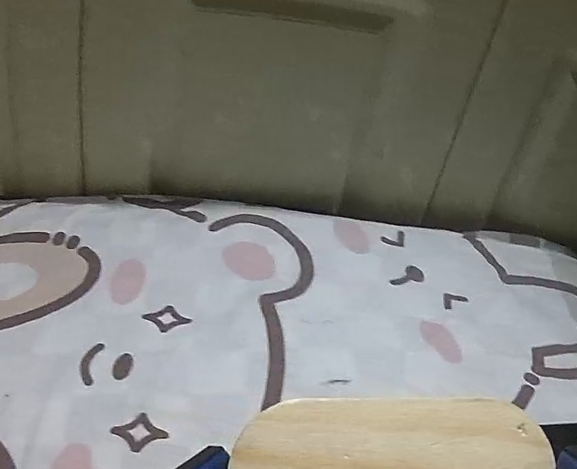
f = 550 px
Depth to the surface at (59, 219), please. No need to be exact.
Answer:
0.48 metres
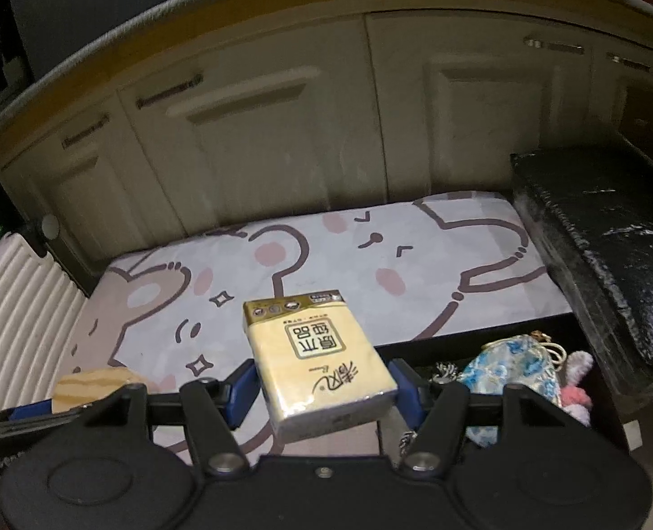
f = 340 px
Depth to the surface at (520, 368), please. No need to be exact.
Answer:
0.22 metres
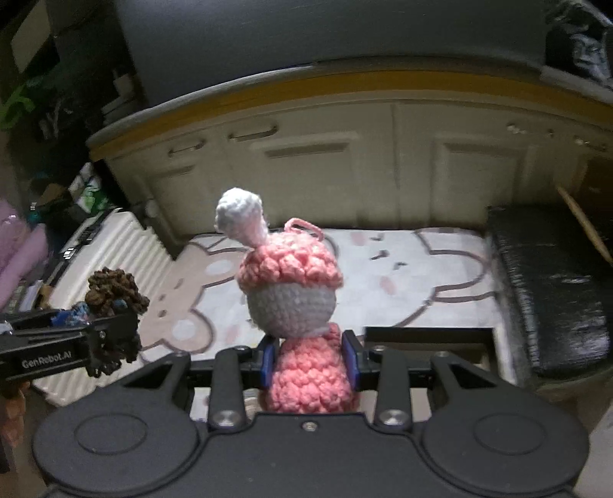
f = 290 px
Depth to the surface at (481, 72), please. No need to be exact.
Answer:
0.31 metres
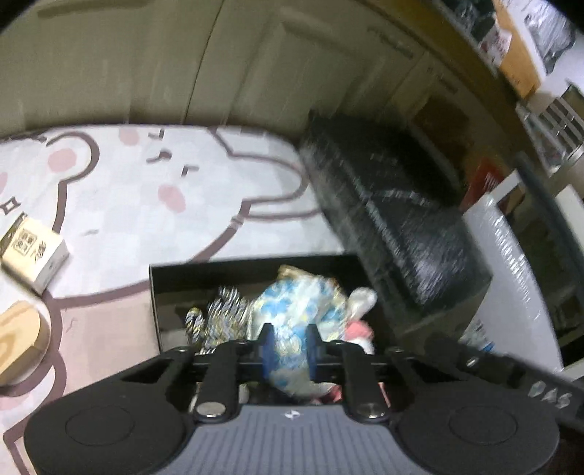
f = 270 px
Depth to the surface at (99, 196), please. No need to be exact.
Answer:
0.25 metres
